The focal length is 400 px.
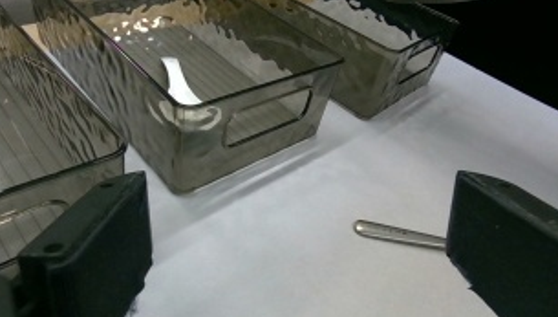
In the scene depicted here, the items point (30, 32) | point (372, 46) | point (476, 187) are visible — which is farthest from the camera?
point (30, 32)

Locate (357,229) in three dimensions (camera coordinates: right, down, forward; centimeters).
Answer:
(5.6, 5.1, 28.6)

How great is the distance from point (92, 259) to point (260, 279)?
0.604 feet

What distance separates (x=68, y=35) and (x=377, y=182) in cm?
28.1

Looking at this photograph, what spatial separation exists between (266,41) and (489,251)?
323mm

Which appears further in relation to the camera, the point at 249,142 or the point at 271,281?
the point at 249,142

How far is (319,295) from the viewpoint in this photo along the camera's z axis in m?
0.241

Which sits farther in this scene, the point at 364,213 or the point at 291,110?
the point at 291,110

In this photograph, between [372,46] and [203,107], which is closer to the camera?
[203,107]

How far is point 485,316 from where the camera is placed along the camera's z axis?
25.6cm

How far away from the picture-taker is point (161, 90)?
23.5cm

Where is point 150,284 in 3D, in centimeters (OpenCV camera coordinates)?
(-7.3, 7.2, 22.2)

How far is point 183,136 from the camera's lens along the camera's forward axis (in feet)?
0.785

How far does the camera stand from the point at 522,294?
0.077 metres

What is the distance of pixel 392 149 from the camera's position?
373 mm

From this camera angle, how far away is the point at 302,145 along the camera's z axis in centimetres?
34.7

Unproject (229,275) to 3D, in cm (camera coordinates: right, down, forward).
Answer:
(-3.0, 7.1, 23.8)

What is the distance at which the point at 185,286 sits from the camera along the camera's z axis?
0.226m

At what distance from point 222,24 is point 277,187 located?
205 millimetres

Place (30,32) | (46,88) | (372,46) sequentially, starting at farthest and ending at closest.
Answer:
(30,32) → (372,46) → (46,88)

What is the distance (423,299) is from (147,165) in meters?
0.211

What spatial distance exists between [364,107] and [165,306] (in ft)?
0.868

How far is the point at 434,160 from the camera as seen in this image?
0.375m
